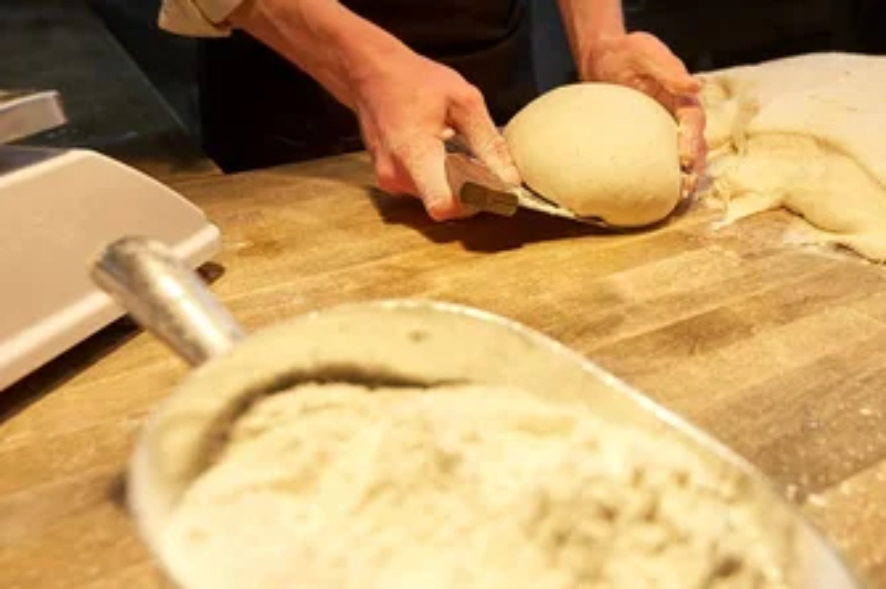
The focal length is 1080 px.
**For my depth test, please say which of the dough ball located at (599, 154) and pixel (80, 487) is the farther object.**
The dough ball located at (599, 154) is deeper.

**please estimate depth for the metal dough scraper located at (501, 191)**
About 730 mm from the camera.

**Okay, how far behind pixel (413, 466) does pixel (778, 141) sit?**
Pixel (778, 141) is farther by 451 mm.

**What's the camera depth reading for pixel (326, 336)?**
The depth is 485 mm.

**What's the length of the vector from the dough ball located at (599, 154) to the metal dough scraper located at (501, 191)?**
Straight line: 86 mm.

**dist pixel (80, 487) to pixel (326, 336)?**
It comes to 154 mm.

**how far apart pixel (778, 141) and pixel (413, 466)**
That's roughly 530 mm.

